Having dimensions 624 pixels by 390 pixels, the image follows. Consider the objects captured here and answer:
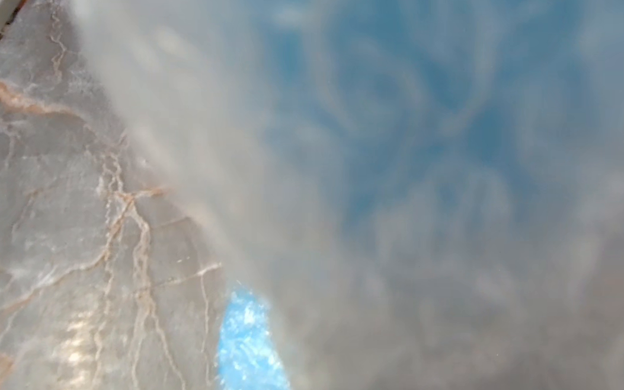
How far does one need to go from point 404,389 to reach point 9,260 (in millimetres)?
132

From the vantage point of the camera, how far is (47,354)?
0.425 feet

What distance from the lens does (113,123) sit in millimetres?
182

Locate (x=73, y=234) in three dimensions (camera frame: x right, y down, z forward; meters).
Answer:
(-0.078, 0.012, 0.152)

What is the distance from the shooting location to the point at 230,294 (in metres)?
0.141

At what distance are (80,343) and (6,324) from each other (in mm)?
22

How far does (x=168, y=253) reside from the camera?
0.149 m

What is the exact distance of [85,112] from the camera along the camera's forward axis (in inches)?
7.27

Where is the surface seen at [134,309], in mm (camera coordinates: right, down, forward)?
(-53, 32, 138)

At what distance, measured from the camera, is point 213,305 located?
0.456 feet

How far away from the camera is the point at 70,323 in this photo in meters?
0.135

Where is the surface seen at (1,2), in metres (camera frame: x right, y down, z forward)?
(-0.153, -0.092, 0.226)

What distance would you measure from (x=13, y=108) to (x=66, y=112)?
19 millimetres

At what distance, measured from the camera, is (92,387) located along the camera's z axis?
125mm

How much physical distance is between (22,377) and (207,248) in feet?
0.182

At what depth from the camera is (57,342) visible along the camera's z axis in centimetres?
13.2
